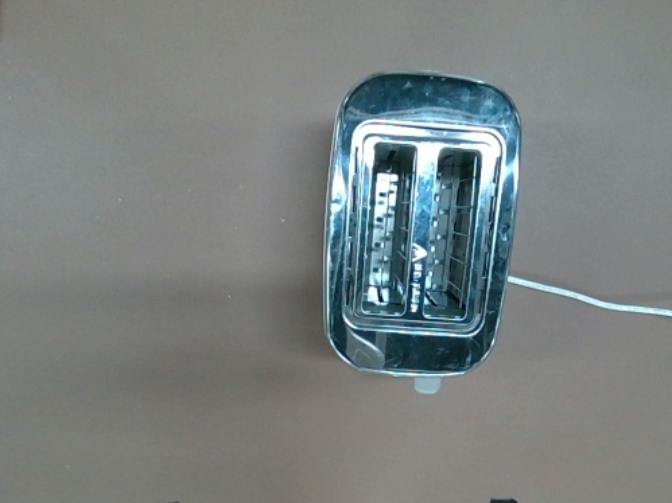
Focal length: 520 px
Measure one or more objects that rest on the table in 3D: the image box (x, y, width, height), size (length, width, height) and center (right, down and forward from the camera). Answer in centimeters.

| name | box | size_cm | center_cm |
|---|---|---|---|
| silver metal toaster | [323, 73, 197, 316] | [24.2, 15.1, 18.2] | [7.4, -2.1, 51.6] |

